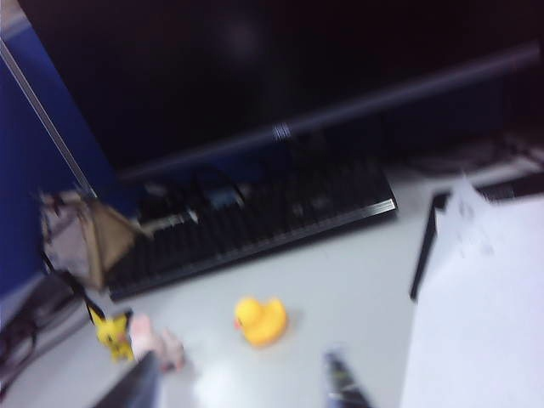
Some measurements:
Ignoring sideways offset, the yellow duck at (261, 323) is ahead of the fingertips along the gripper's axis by 20.0 centimetres.
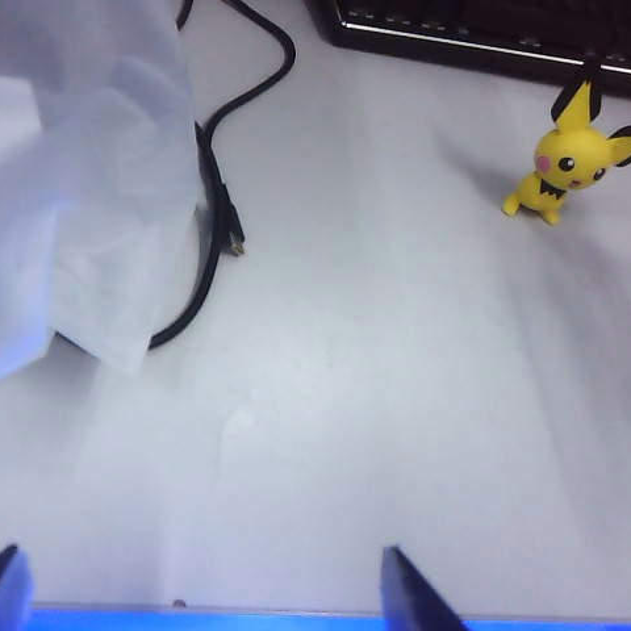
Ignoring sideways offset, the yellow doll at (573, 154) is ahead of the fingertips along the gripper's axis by 21.2 centimetres.
